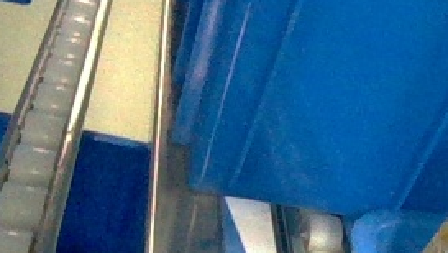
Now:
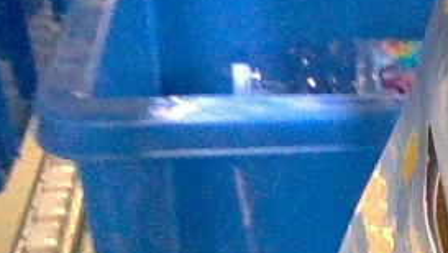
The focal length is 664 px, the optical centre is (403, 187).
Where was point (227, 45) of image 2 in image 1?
out of view
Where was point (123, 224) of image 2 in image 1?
out of view
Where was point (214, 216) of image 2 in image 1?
[326, 11]
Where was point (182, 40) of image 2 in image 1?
out of view
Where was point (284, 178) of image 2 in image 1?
out of view
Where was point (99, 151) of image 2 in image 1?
out of view
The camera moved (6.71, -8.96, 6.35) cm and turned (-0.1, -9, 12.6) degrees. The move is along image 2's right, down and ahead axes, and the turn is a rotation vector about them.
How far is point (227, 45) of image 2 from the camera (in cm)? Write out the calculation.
Match in image 1: out of view, so can't triangulate
Depth ≈ 56.3 cm
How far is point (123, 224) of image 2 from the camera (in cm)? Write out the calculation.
Match in image 1: out of view, so can't triangulate
Depth ≈ 24.1 cm
